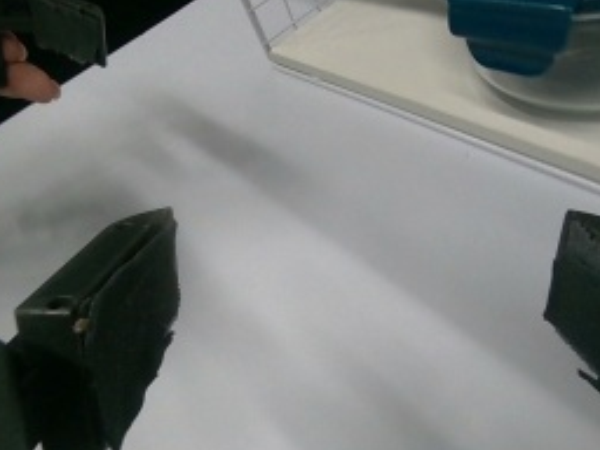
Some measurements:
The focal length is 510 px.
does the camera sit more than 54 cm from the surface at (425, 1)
No.
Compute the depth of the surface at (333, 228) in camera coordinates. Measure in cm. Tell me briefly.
24.9 cm or so.
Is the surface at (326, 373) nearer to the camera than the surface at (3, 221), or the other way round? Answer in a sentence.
The surface at (326, 373) is closer to the camera.
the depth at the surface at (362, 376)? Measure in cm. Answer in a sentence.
I'd say 19.4 cm.
